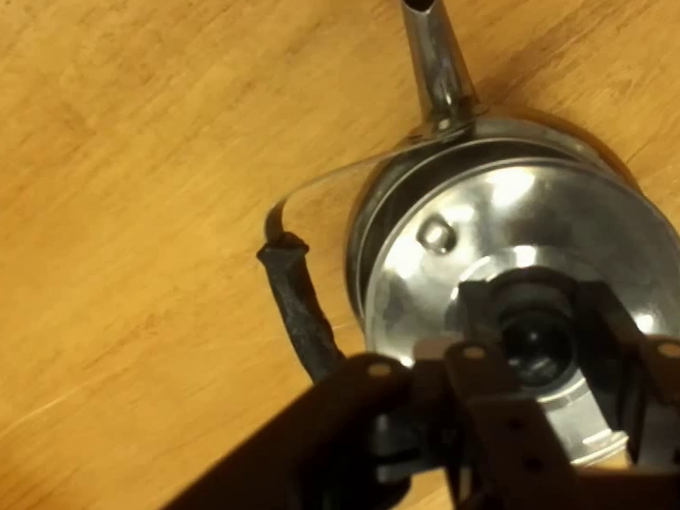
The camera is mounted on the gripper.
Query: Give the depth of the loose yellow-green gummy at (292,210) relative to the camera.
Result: The camera can't see the loose yellow-green gummy from here.
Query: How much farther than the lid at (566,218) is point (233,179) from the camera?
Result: around 12.4 cm
